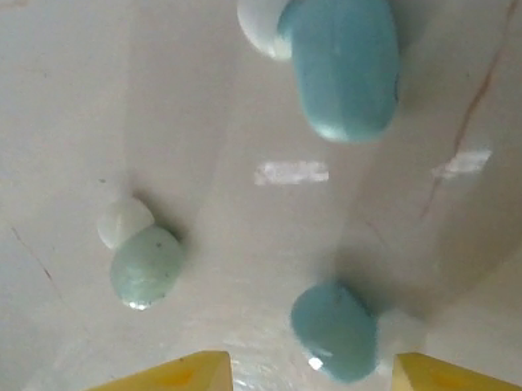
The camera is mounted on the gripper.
If the mint earbud seen at x=146, y=267 and the small blue earbud seen at x=334, y=330 swapped places, would the mint earbud seen at x=146, y=267 end up farther right in the picture?
A) yes
B) no
Answer: A
If the picture were rotated 90 degrees to the right, would the small blue earbud seen at x=334, y=330 sit below or above the mint earbud seen at x=146, y=267?
A) below
B) above
Answer: A
Flicking between left and right images of a stereo camera here, which would appear to jump more: the larger blue earbud seen at x=342, y=61 or the small blue earbud seen at x=334, y=330?
A) the small blue earbud
B) the larger blue earbud
Answer: B
Which has less clearance from the photo's top edge, the mint earbud seen at x=146, y=267 or the small blue earbud seen at x=334, y=330?
A) the mint earbud
B) the small blue earbud
Answer: A
If the larger blue earbud seen at x=342, y=61 and the mint earbud seen at x=146, y=267 were towed in a line straight toward the camera, would the mint earbud seen at x=146, y=267 be in front?
A) no
B) yes
Answer: A
